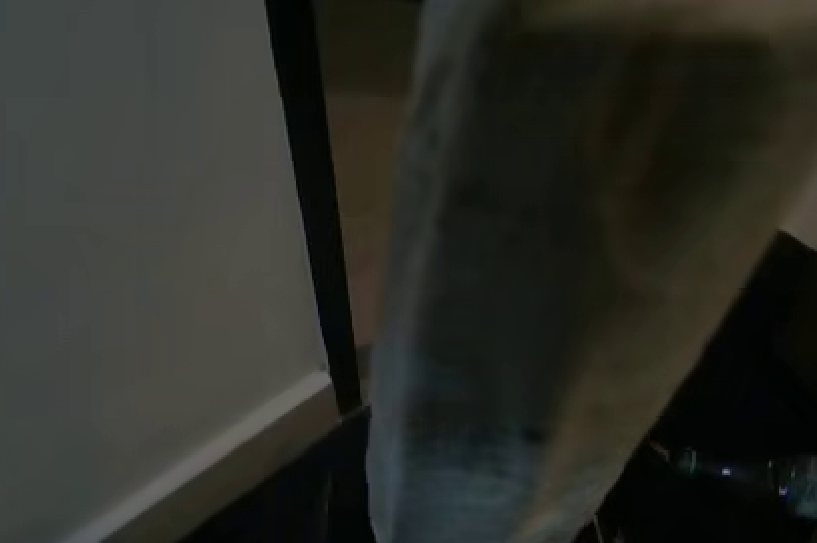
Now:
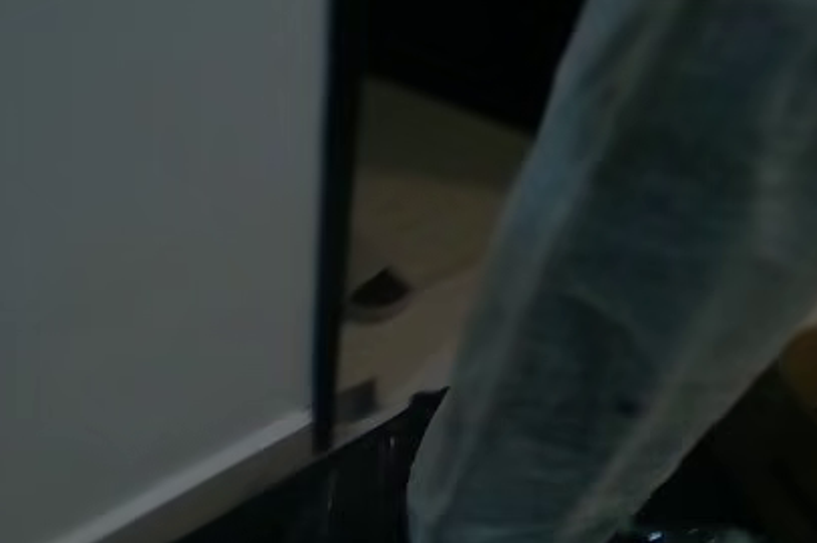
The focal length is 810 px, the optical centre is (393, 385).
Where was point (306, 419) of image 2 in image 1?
[325, 380]
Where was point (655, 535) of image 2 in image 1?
[725, 471]
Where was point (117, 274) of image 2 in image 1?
[66, 252]
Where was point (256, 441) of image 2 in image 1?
[274, 409]
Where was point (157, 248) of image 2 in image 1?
[107, 217]
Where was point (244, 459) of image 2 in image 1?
[263, 430]
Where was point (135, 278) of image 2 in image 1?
[89, 253]
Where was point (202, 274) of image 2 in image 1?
[168, 239]
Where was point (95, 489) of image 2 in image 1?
[102, 480]
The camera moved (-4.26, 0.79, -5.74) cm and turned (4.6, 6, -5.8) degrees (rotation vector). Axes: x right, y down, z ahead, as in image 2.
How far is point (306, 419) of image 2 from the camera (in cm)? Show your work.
Match in image 1: (325, 380)
Lens distortion: small
Corrected for the turn = (325, 380) rotated by (-4.6, -6, 5.8) degrees = (236, 434)
Parallax in x = 236 − 306 = -70 px
Pixels from centre = 236 − 393 = -157 px
Depth = (focal length × move right − pixels from centre × move ahead) ÷ parallax = (810 × (-4.26) − (-157) × (-5.74)) ÷ (-70) = (-3450.6 − 901.18) ÷ (-70) = -4351.78 ÷ (-70) = 62.2 cm
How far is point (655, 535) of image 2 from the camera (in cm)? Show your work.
Match in image 1: (725, 471)
Lens distortion: small
Corrected for the turn = (725, 471) rotated by (-4.6, -6, 5.8) degrees = (620, 561)
Parallax in x = 620 − 655 = -35 px
Pixels from centre = 620 − 393 = 227 px
Depth = (focal length × move right − pixels from centre × move ahead) ÷ parallax = (810 × (-4.26) − 227 × (-5.74)) ÷ (-35) = (-3450.6 − (-1302.98)) ÷ (-35) = -2147.62 ÷ (-35) = 61.4 cm
